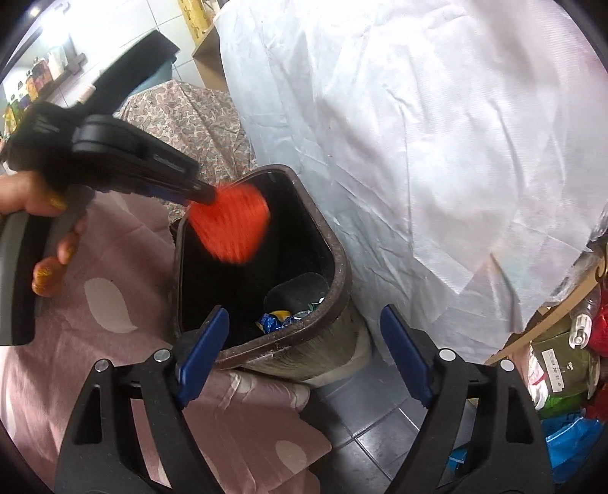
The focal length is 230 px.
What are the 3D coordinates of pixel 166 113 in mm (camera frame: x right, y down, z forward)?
(-454, -430, 576)

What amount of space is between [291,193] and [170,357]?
0.324 meters

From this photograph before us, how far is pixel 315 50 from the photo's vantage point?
18.0cm

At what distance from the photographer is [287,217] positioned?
435 mm

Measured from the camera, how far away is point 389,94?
0.476ft

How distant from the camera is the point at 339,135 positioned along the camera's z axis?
0.738 ft

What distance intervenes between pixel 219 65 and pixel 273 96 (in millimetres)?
913

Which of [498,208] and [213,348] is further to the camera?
[498,208]

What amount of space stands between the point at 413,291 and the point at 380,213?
0.097 m

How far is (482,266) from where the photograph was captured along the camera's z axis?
0.461ft

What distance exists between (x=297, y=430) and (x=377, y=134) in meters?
0.477

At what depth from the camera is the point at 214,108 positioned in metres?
0.679

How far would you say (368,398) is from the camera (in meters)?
0.546

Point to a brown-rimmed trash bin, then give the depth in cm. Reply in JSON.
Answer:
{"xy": [338, 258], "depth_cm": 22.0}

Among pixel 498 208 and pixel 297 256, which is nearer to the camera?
pixel 498 208

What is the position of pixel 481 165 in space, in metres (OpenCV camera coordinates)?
(0.110, -0.049, 0.109)

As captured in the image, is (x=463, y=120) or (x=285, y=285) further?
(x=285, y=285)

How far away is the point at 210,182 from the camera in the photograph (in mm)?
798
